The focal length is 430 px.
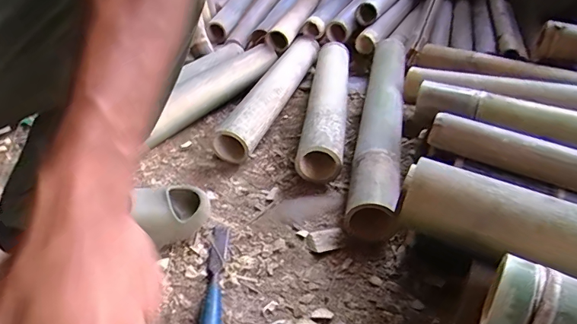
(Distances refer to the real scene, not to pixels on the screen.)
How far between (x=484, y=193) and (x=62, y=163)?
359mm

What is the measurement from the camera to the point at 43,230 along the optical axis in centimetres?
22.3

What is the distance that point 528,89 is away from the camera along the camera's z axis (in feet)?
2.67

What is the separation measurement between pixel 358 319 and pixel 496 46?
3.177 feet

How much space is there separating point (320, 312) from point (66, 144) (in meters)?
0.39

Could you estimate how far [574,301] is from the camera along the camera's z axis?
32.6 centimetres

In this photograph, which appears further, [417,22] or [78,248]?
[417,22]

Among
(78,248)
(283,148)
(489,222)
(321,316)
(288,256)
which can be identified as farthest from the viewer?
(283,148)

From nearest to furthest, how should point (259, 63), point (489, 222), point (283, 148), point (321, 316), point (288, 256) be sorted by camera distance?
point (489, 222) → point (321, 316) → point (288, 256) → point (283, 148) → point (259, 63)

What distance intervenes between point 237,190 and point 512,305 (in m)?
0.47

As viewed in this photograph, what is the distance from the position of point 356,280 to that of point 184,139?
456 mm

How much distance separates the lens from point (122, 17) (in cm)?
25.0

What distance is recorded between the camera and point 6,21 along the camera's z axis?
1.246ft

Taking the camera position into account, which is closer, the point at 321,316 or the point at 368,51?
the point at 321,316

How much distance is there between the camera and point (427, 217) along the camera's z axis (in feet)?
1.46

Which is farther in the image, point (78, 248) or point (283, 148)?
point (283, 148)

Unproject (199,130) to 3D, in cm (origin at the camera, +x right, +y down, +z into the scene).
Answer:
(-18.3, -6.5, 88.8)

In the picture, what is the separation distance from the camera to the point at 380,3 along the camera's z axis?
1.31m

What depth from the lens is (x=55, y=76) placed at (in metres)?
0.41

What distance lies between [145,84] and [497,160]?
1.685ft

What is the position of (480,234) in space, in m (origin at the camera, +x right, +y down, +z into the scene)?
(0.182, 0.069, 0.408)

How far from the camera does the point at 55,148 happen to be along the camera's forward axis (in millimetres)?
233

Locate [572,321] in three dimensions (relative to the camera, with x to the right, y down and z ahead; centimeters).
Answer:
(20.9, 11.7, 31.6)
